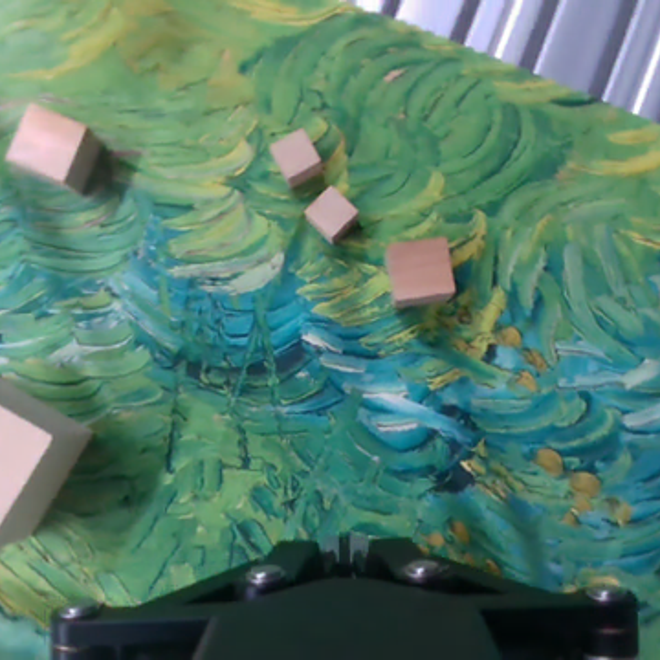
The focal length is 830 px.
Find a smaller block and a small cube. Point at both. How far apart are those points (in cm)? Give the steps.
Smaller block: at (294, 153), depth ≈ 41.9 cm
Small cube: at (54, 149), depth ≈ 40.6 cm
Difference in the image plane ≈ 11.6 cm
Depth difference = 41.9 - 40.6 = 1.3 cm
Total distance = √(difference in the image plane² + depth difference²) = √(11.6² + 1.3²) = 11.7 cm
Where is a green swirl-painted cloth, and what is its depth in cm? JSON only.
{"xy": [644, 422], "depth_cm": 42.9}
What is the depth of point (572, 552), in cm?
42.2
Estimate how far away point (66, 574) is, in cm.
41.6
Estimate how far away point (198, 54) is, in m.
0.441
